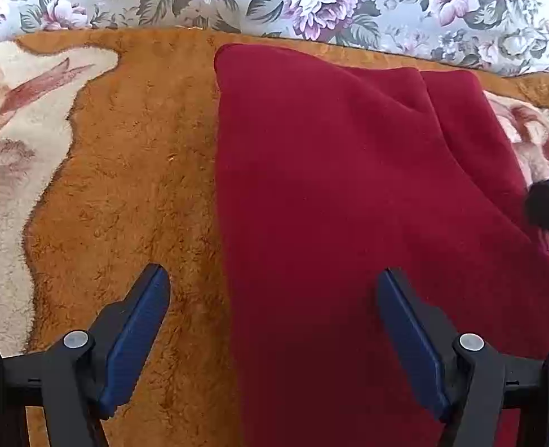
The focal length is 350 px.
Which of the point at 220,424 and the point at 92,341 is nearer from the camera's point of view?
the point at 92,341

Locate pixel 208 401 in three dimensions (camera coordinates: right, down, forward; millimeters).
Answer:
(-31, 86, 149)

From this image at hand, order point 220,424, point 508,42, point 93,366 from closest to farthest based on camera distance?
point 93,366 < point 220,424 < point 508,42

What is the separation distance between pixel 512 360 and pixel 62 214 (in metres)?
0.226

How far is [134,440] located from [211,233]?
4.78 inches

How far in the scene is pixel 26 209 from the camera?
0.179 metres

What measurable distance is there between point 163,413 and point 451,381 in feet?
0.430

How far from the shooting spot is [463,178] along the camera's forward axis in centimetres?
16.0

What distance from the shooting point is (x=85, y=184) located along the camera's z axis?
0.197m

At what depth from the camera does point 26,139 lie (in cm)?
20.3

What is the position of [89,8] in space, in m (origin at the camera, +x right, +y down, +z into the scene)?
(-0.197, -0.219, 0.273)

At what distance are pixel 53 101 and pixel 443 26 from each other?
0.420m

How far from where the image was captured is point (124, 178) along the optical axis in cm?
20.4

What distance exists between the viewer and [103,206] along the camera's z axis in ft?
0.629

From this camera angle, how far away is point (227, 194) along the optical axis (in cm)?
15.3

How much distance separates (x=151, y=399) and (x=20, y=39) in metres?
0.353

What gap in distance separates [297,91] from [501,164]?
122 mm

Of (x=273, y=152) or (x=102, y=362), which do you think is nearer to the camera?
(x=102, y=362)

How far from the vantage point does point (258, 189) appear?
0.490ft

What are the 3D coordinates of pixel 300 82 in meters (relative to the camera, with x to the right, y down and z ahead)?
(0.015, -0.077, 0.178)

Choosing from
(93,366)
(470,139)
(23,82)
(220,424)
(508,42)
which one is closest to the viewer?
(93,366)

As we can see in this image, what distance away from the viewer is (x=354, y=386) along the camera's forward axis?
0.377 ft

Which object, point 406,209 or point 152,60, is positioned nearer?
point 406,209
